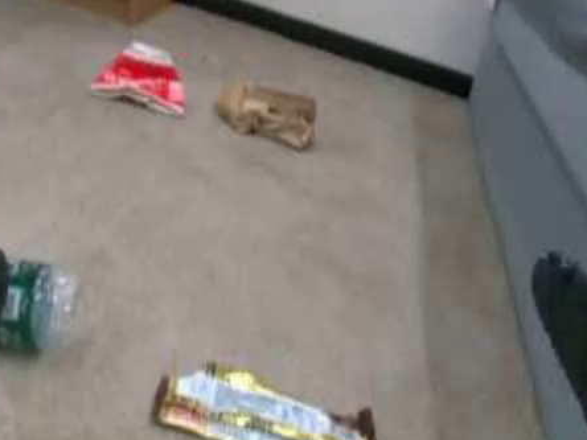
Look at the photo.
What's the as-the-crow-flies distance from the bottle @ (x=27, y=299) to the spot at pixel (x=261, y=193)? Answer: Just about 48.8 cm.
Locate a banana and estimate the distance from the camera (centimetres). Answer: I'd need a view that shows the banana, and this one doesn't.
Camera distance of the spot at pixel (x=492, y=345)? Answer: Somewhere near 82.7 cm.
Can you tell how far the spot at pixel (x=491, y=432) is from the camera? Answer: Depth: 68.8 cm.
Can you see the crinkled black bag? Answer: No
